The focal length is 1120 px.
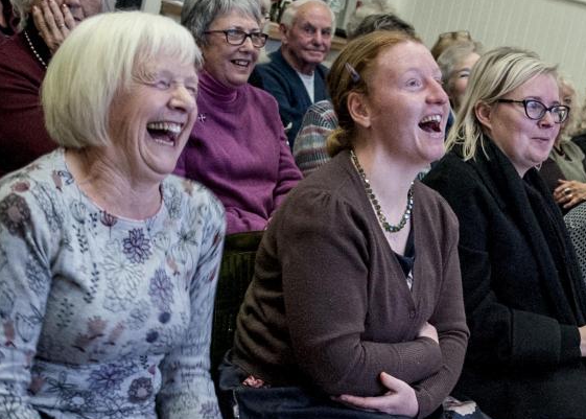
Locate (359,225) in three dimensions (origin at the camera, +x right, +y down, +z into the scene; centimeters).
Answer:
(12, 3, 202)

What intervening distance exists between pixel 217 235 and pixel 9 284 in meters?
0.37

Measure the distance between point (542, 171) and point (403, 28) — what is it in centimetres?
69

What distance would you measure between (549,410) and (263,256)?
76 centimetres

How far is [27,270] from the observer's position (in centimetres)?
155

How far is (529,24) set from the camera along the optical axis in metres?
6.73

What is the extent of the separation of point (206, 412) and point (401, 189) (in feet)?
2.07

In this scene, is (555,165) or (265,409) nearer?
(265,409)

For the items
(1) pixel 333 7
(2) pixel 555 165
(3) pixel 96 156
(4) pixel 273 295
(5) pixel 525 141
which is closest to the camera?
(3) pixel 96 156

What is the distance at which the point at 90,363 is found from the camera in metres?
1.65

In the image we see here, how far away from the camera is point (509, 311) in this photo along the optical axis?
7.91ft

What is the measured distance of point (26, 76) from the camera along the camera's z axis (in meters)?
2.53

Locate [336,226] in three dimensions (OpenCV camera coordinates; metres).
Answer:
(0.08, 0.03, 1.96)

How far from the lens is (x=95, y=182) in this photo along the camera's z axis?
1658 millimetres

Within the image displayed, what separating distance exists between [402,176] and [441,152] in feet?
0.31

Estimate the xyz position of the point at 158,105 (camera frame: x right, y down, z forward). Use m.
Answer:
(-0.20, -0.15, 1.68)

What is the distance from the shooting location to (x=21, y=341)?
156 centimetres

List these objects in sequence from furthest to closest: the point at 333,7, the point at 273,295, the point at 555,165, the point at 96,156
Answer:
the point at 333,7 → the point at 555,165 → the point at 273,295 → the point at 96,156

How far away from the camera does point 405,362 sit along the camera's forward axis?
6.67 ft

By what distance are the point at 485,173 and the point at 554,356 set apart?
0.45m

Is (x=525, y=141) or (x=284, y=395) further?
(x=525, y=141)

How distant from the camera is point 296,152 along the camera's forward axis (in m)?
3.40

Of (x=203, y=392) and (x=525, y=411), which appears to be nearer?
(x=203, y=392)
